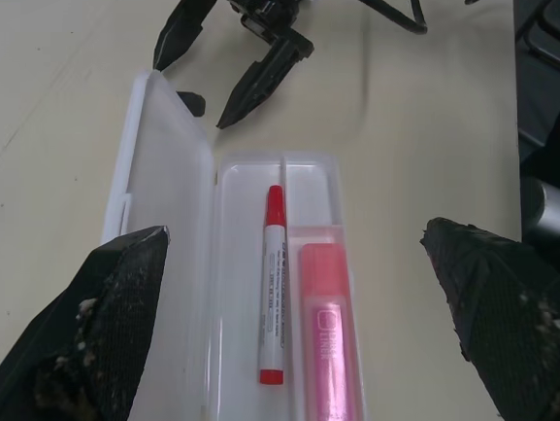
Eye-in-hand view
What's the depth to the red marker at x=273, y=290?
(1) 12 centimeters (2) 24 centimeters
2
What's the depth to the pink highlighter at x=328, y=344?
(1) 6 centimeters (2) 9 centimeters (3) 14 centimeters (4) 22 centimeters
4
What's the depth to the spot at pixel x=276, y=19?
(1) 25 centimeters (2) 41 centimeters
1
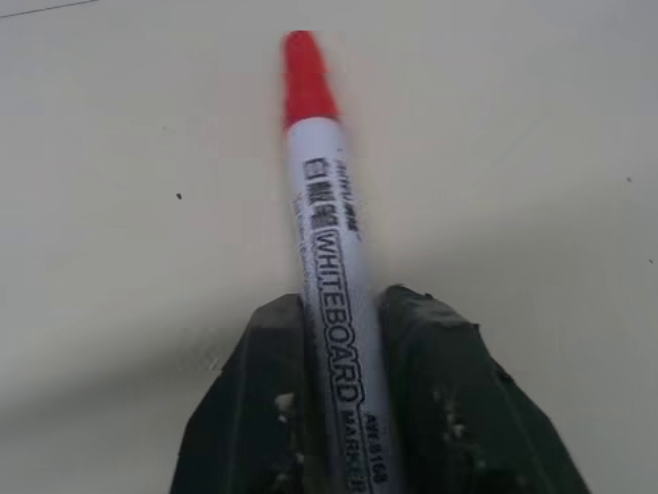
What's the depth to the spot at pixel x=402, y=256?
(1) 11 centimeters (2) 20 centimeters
1
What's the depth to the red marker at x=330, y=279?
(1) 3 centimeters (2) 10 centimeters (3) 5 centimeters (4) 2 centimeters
2
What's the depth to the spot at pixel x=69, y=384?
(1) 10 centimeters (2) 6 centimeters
1
